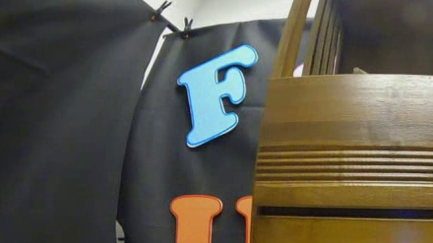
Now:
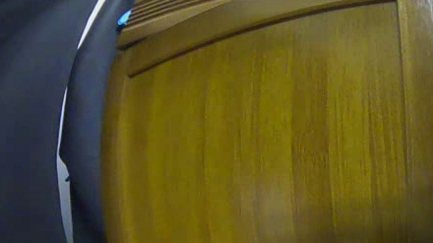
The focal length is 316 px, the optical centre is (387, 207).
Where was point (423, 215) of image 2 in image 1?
out of view
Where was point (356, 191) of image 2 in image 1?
out of view
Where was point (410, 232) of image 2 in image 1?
out of view
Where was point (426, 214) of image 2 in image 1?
out of view
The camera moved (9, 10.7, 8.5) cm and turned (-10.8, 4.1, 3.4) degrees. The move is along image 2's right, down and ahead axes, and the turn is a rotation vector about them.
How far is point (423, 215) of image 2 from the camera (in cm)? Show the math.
In image 1: out of view, so can't triangulate
Depth by eye ≈ 13.8 cm
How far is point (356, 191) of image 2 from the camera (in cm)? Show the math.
In image 1: out of view, so can't triangulate
Depth by eye ≈ 14.0 cm
